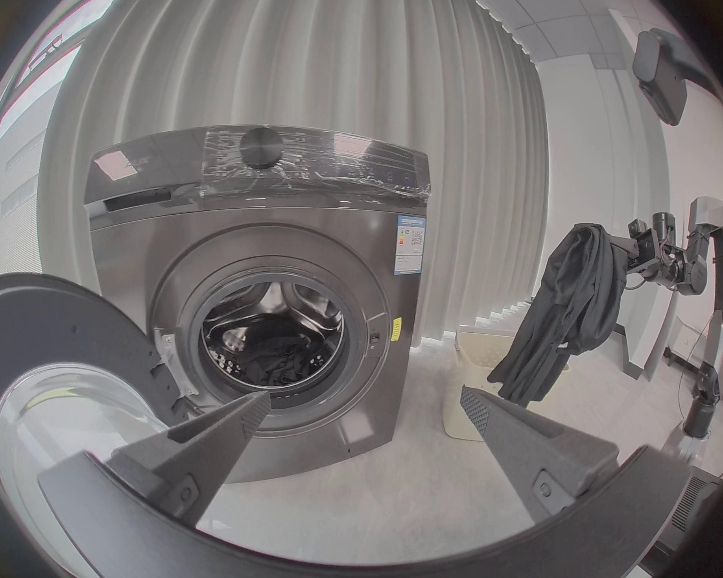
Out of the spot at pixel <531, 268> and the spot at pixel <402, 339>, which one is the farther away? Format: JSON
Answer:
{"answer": "spot at pixel <531, 268>"}
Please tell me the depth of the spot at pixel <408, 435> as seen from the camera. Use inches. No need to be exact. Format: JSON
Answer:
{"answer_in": 25}
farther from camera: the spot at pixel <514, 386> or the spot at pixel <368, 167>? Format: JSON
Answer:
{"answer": "spot at pixel <514, 386>"}
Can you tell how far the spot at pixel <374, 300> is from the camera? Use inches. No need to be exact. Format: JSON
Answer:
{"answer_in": 15}
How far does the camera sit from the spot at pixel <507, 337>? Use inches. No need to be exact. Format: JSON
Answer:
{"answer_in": 27}
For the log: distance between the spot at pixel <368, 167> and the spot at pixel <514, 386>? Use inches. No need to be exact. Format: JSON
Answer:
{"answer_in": 21}
